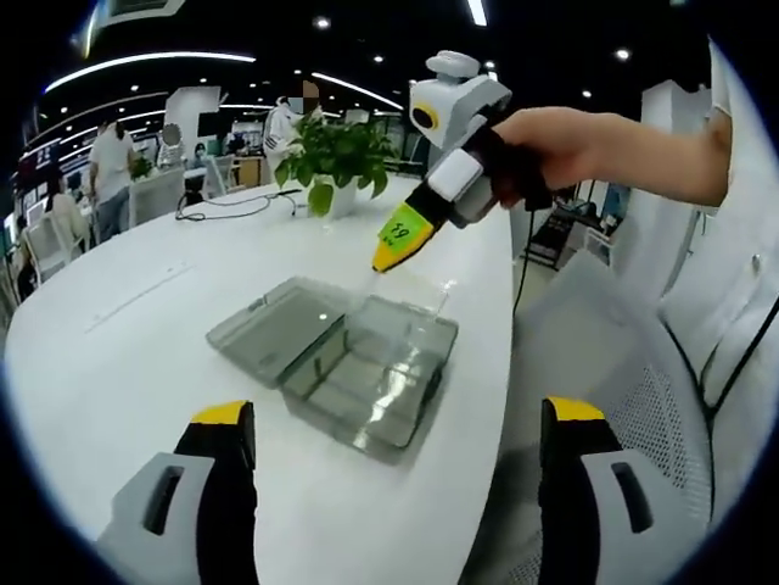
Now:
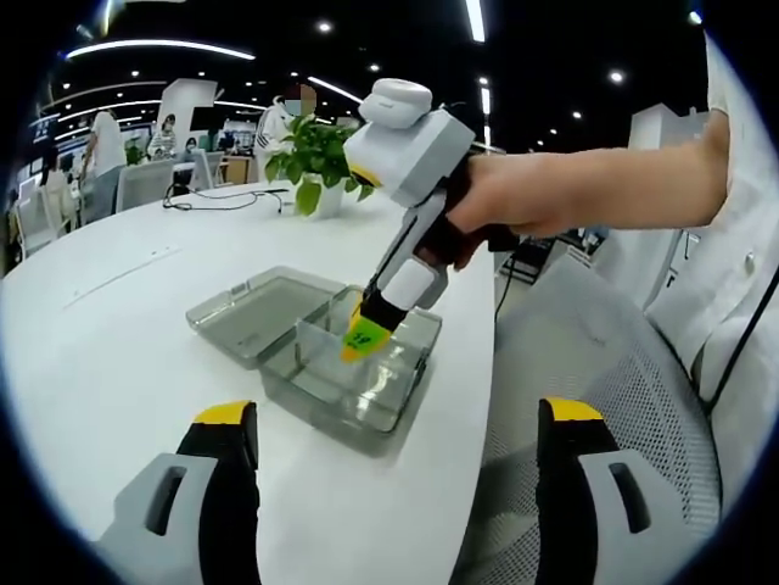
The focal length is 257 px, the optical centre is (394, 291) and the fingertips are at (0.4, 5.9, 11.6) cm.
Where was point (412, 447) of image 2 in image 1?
[426, 458]
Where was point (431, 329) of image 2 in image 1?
[447, 336]
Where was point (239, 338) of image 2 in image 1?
[260, 356]
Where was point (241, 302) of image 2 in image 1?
[259, 318]
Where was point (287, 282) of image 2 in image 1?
[304, 293]
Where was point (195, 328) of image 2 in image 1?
[215, 348]
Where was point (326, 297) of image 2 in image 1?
[343, 309]
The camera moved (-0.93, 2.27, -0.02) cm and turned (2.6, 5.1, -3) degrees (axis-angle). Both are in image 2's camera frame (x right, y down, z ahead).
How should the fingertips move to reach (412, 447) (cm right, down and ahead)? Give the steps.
Match in image 1: (426, 458)
Lens distortion: too large to triangulate
Depth: about 18.3 cm
Right of the camera: about 1.4 cm
Down from the camera: about 12.9 cm
From the fingertips = (right, down, depth) - fingertips = (1.4, 12.9, 18.3) - (0.4, 5.9, 11.6) = (1.0, 7.0, 6.7) cm
If I closed now, would that point be between the fingertips? no
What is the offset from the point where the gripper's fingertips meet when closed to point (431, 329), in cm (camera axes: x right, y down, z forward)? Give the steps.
Match in image 1: (447, 336)
Lens distortion: small
Corrected for the turn = (447, 336) rotated by (-2.6, -5.1, 3) degrees = (421, 350)
Disparity in y = 350 - 329 = 21 px
Pixels from centre = 350 - 291 = 59 px
Depth = (focal length * move down - pixels from centre * move ahead) / disparity = (257 * 2.27 - 59 * (-0.02)) / 21 = (583.39 - (-1.18)) / 21 = 584.57 / 21 = 27.8 cm
Right of the camera = (x - centre x) * depth / focal length = (431 - 394) * 27.8 / 257 = 4.0 cm
Down from the camera = (y - centre y) * depth / focal length = (329 - 291) * 27.8 / 257 = 4.1 cm
From the fingertips = (right, down, depth) - fingertips = (4.0, 4.1, 27.8) - (0.4, 5.9, 11.6) = (3.6, -1.8, 16.2) cm
If I closed now, would that point be between the fingertips? no
